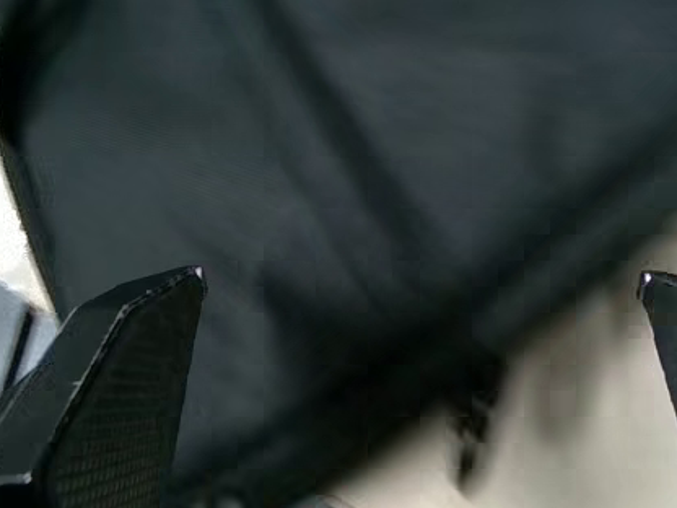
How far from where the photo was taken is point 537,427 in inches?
4.48

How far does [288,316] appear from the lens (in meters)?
0.129

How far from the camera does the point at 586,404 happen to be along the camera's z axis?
10.9 cm

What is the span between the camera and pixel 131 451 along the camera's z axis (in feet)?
0.246

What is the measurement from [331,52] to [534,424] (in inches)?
3.29

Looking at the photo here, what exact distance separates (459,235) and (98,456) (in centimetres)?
6.6

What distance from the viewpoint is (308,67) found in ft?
0.447

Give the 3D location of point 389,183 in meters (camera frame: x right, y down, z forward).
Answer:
(0.010, -0.013, 0.119)

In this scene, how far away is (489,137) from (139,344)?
6.6 cm

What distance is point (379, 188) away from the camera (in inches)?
4.71

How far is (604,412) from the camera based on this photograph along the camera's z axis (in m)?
0.108

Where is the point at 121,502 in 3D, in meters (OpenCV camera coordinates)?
(-0.024, 0.027, 0.072)

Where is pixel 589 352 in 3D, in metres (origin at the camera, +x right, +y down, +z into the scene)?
(0.043, 0.017, 0.109)

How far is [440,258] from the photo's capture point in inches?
4.37

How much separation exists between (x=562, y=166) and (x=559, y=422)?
0.045 meters

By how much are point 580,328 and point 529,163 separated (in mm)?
30

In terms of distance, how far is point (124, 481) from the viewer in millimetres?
73
